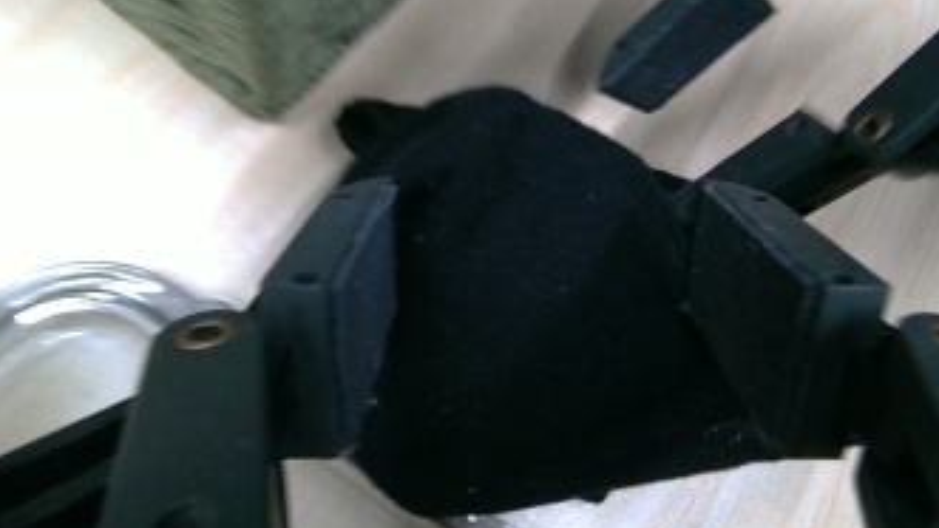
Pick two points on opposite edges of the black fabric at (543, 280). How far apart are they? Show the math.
Physical size ~ 7.4 cm
Edges: (524, 97), (567, 497)
Apparent size = sqrt((567 - 524)**2 + (497 - 97)**2) = 402 px
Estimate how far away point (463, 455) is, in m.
0.107
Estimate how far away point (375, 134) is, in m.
0.137
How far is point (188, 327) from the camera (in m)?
0.071
